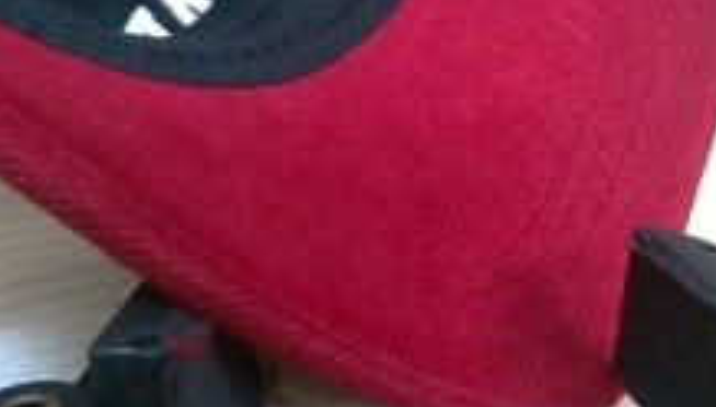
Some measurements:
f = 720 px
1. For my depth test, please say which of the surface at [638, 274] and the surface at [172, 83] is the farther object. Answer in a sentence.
I think the surface at [172, 83].
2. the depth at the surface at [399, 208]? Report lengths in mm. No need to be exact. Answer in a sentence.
Its depth is about 114mm.
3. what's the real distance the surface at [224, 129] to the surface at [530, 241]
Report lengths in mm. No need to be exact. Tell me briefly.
Around 53mm, point to point.
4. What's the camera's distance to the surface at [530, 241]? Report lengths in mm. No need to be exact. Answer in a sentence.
That's 119mm.
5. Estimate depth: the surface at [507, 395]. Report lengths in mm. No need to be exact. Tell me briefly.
Around 91mm.
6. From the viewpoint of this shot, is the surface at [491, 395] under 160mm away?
Yes
